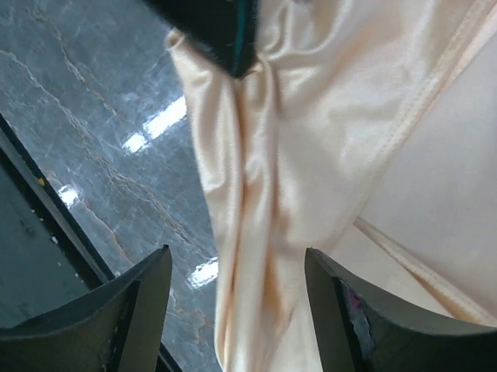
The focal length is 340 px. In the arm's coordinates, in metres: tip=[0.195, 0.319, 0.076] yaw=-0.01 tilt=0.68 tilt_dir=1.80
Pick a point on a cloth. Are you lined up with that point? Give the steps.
Cloth: at (366, 143)
Going straight down, the gripper lands at: (255, 225)
Offset right in the image ≈ 0.061 m
Offset up in the image ≈ 0.048 m
Image right, in the arm's axes = (cos(yaw), sin(yaw)) = (cos(-0.01), sin(-0.01)) = (1.000, -0.010)
Image up, in the arm's axes = (-sin(yaw), cos(yaw)) = (0.010, 1.000)
Move = offset right × image right + offset up × image up = 0.061 × (1.000, -0.010) + 0.048 × (0.010, 1.000) = (0.061, 0.047) m
Target = tip + move = (0.195, 0.319) + (0.061, 0.047) = (0.256, 0.366) m
Distance to move = √(0.061² + 0.047²) = 0.077 m
Lined up (within 0.02 m)? 0.077 ≥ 0.02, so no
